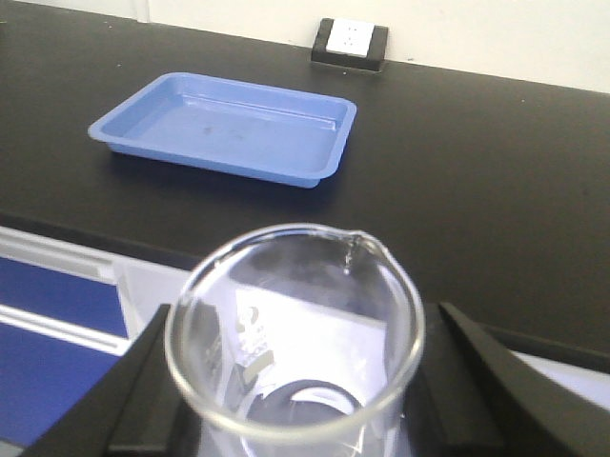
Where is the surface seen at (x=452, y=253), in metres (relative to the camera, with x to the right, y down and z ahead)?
(0.162, 0.045, 0.520)

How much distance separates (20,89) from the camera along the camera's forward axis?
76.8cm

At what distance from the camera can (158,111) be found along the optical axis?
2.413ft

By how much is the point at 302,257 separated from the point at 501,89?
37.31 inches

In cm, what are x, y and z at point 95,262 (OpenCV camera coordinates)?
(-25.0, 5.9, 56.7)

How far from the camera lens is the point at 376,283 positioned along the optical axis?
4.60 inches

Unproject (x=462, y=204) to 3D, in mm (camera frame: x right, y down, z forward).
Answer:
(200, -11, 600)

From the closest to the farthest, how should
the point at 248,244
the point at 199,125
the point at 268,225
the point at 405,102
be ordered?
the point at 248,244 → the point at 268,225 → the point at 199,125 → the point at 405,102

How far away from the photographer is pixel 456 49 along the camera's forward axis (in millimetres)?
1004

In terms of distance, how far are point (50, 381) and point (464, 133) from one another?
0.79m

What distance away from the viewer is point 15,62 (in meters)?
0.86

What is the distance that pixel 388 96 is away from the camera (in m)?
0.87

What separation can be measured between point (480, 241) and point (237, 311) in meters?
0.47

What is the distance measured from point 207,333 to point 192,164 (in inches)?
20.41

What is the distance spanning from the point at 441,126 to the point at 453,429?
0.76m

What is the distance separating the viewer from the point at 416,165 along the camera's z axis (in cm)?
67.1

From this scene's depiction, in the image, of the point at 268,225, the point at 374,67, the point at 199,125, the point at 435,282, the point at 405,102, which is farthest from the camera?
the point at 374,67

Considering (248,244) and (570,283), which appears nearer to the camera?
(248,244)

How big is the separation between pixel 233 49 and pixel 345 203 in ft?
1.92

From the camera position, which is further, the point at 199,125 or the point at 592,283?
the point at 199,125

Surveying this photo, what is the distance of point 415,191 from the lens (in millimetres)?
614

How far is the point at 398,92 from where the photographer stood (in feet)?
2.92

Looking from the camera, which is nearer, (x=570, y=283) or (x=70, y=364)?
(x=570, y=283)
